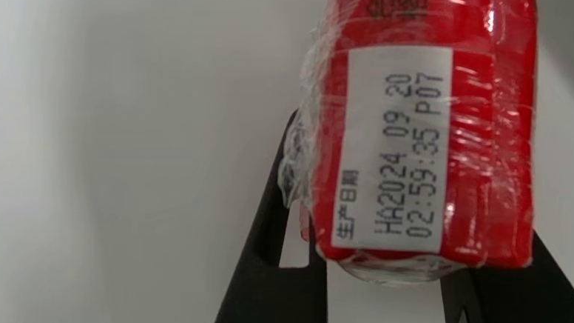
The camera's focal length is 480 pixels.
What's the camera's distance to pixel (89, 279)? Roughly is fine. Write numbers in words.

sixteen centimetres

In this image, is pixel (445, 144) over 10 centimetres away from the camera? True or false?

false

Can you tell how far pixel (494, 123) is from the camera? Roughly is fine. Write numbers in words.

six centimetres

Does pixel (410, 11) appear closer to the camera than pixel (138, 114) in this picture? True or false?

true

